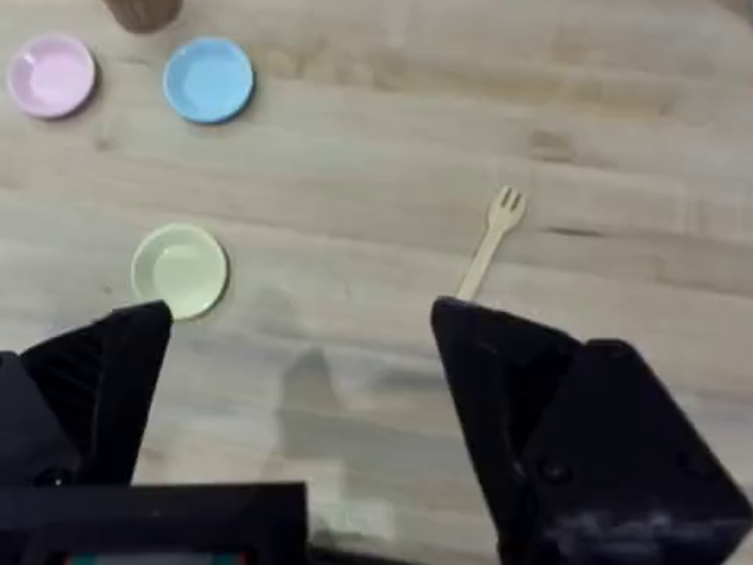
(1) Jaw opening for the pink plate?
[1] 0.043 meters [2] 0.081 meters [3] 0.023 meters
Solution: [2] 0.081 meters
